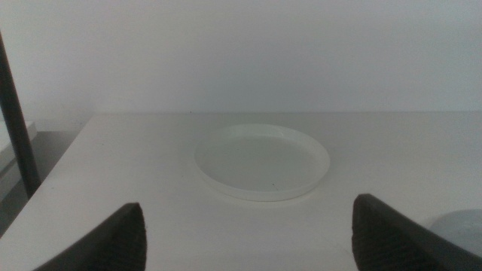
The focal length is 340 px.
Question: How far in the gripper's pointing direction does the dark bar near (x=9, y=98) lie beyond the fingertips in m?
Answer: Still 0.272 meters.

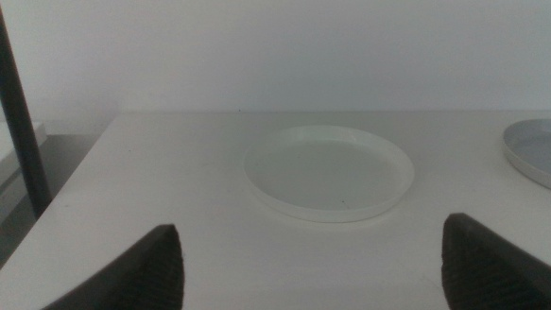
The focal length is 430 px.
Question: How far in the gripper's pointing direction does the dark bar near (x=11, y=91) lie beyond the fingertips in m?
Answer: Still 0.272 meters.

